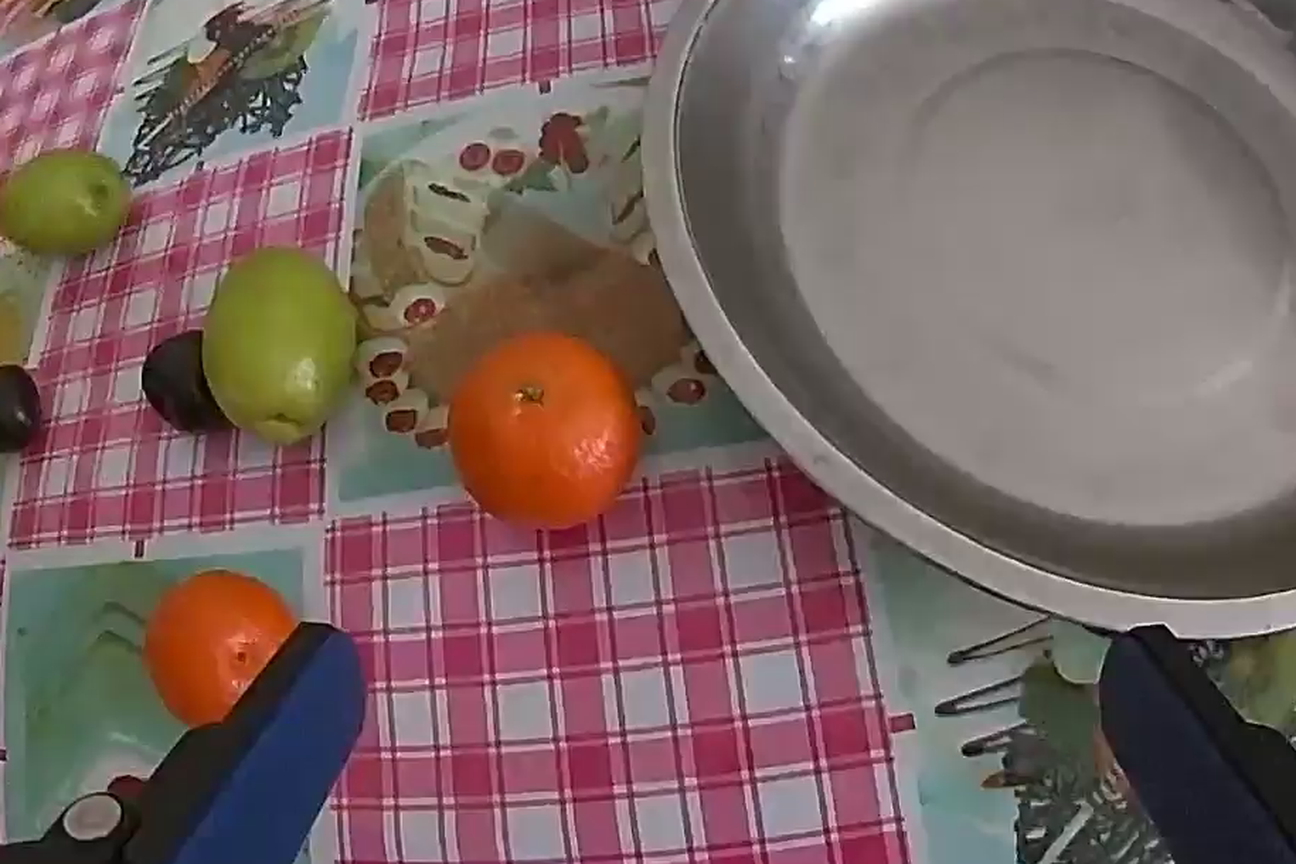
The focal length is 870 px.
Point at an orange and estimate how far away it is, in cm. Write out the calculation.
Location: (546, 435)
Edge pixels: (544, 333), (544, 527)
Apparent size = 527 − 333 = 194 px
Real size ≈ 3.8 cm
Distance from the camera = focal length × real size / apparent size = 870 × 3.8 / 194 = 17.0 cm
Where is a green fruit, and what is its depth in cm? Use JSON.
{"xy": [278, 326], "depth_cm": 17.7}
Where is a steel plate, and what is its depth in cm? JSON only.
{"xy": [1081, 237], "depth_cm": 20.6}
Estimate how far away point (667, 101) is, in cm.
19.2
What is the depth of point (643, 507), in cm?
18.7
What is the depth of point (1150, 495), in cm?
17.7
